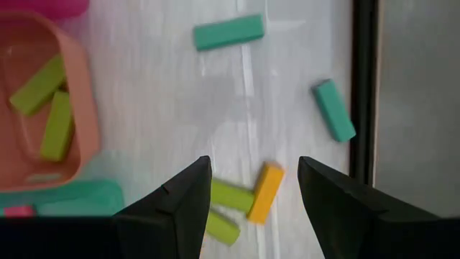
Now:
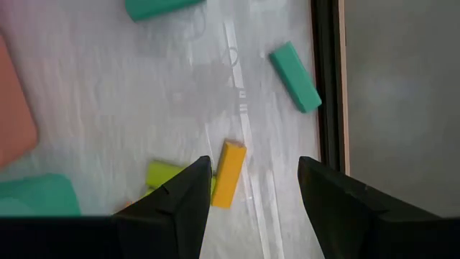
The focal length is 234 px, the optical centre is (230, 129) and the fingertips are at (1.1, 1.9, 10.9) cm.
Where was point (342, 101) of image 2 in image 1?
[374, 131]
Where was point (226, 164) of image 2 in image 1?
[265, 184]
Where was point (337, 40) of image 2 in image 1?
[374, 79]
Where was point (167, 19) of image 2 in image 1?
[224, 52]
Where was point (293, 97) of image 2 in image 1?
[330, 128]
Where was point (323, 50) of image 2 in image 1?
[361, 87]
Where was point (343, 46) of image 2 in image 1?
[378, 84]
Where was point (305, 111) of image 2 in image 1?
[340, 141]
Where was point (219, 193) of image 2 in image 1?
[255, 209]
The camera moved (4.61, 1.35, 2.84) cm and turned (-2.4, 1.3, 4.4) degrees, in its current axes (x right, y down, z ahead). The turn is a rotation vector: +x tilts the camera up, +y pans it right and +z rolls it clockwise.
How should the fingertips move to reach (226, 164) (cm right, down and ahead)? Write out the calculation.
Match in image 1: (265, 184)
Lens distortion: small
Corrected for the turn = (265, 184) rotated by (2.4, -1.3, -4.4) degrees = (263, 171)
Parallax in x = 263 - 226 = 37 px
Pixels from centre = 263 - 230 = 33 px
Depth = (focal length × move right - pixels from centre × move ahead) / parallax = (234 × 4.61 - 33 × 2.84) / 37 = (1078.74 - 93.72) / 37 = 985.02 / 37 = 26.6 cm
Right of the camera = (x - centre x) × depth / focal length = (226 - 230) × 26.6 / 234 = -0.5 cm
Down from the camera = (y - centre y) × depth / focal length = (164 - 129) × 26.6 / 234 = 4.0 cm
Offset = (right, down, depth) - fingertips = (-0.5, 4.0, 26.6) - (1.1, 1.9, 10.9) = (-1.6, 2.1, 15.7) cm
Between the fingers? no
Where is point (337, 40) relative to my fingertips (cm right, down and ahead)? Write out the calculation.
Match in image 1: (374, 79)
Lens distortion: small
Corrected for the turn = (374, 79) rotated by (2.4, -1.3, -4.4) degrees = (364, 59)
Parallax in x = 364 - 337 = 27 px
Pixels from centre = 364 - 230 = 134 px
Depth = (focal length × move right - pixels from centre × move ahead) / parallax = (234 × 4.61 - 134 × 2.84) / 27 = (1078.74 - 380.56) / 27 = 698.18 / 27 = 25.9 cm
Right of the camera ≈ 12.0 cm
Down from the camera ≈ -10.0 cm
Offset = (right, down, depth) - fingertips = (12.0, -10.0, 25.9) - (1.1, 1.9, 10.9) = (10.9, -11.9, 15.0) cm
Between the fingers? no
